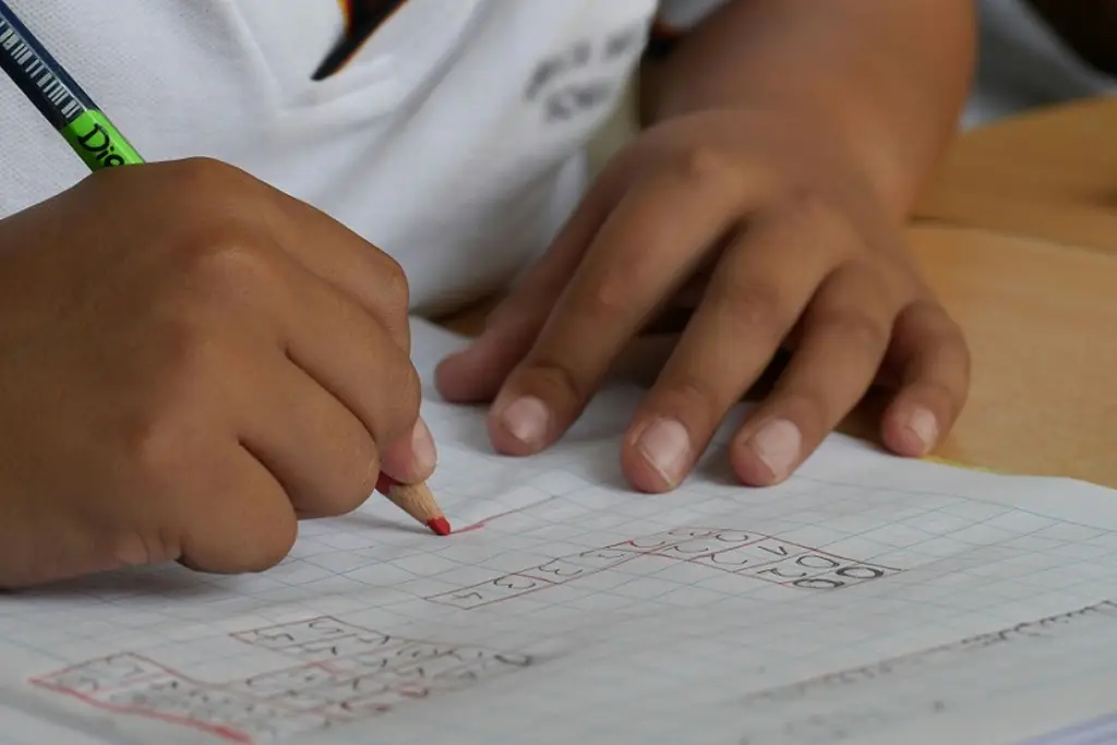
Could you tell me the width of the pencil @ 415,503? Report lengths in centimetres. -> 0.6 cm
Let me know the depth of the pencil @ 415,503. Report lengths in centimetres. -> 38.9 cm
